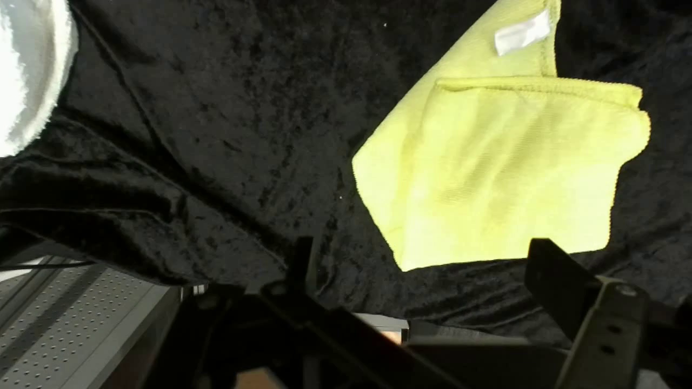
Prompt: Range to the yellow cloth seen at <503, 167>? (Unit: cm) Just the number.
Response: 29.1

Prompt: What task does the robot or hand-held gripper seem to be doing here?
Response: Probably folding or picking up a cloth

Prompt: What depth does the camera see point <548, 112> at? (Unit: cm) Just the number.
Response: 27.5

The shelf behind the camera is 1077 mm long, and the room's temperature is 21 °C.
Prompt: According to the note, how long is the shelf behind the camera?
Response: 1077 mm

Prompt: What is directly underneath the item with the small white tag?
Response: Black velvety fabric

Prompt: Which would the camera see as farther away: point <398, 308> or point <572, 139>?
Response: point <398, 308>

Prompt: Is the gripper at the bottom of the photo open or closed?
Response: The gripper is open, with its fingers spread wide apart.

